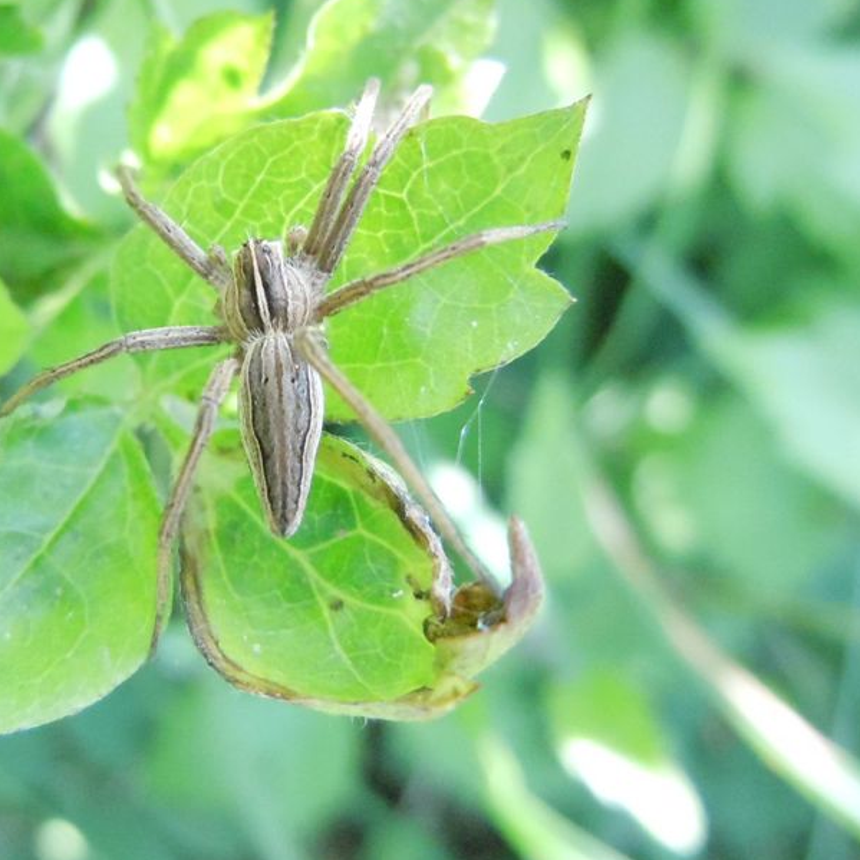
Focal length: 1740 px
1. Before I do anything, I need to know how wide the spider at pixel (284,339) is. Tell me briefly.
For the spider at pixel (284,339), the width is 2.5 centimetres.
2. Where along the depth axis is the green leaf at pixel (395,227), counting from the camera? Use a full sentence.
The range from the camera to the green leaf at pixel (395,227) is 7.4 centimetres.
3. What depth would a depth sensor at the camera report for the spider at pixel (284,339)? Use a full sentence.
As far as I can tell, the spider at pixel (284,339) is 8.5 centimetres from the camera.
